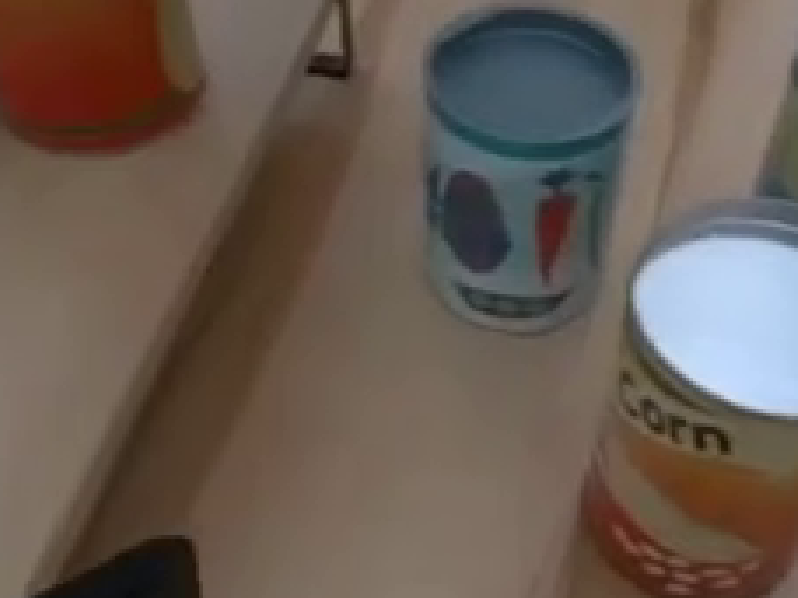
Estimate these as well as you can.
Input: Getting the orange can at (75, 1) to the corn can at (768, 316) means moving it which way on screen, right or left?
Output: right
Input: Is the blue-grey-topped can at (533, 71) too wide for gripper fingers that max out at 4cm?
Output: Yes.
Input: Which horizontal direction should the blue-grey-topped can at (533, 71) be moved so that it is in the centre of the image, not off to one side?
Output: left
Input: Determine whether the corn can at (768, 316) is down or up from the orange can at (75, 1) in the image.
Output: down
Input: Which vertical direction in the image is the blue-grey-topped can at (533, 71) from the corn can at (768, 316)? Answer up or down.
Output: up
